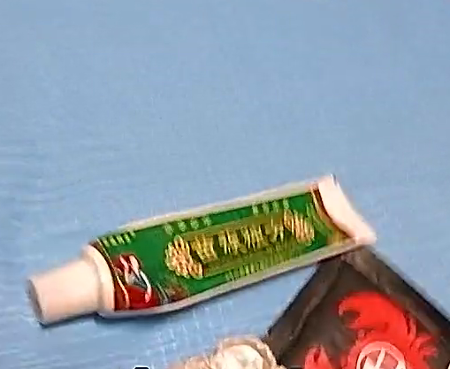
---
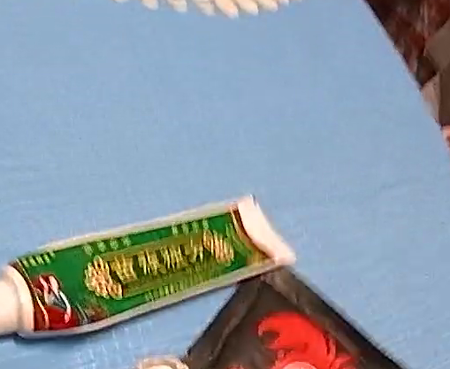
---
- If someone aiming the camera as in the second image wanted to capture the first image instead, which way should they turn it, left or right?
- left
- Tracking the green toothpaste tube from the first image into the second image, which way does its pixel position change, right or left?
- left
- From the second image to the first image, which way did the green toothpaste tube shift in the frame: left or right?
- right
